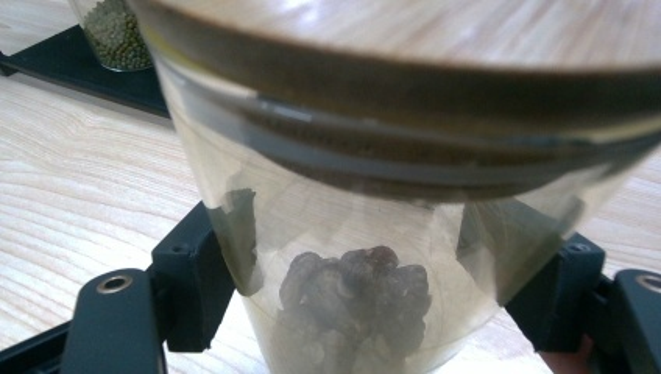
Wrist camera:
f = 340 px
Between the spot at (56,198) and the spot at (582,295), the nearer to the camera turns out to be the spot at (582,295).
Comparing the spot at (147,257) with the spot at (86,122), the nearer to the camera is the spot at (147,257).
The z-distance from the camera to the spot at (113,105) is 27.8 cm.
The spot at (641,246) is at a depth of 20.6 cm.
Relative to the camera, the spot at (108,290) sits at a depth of 6.2 cm.
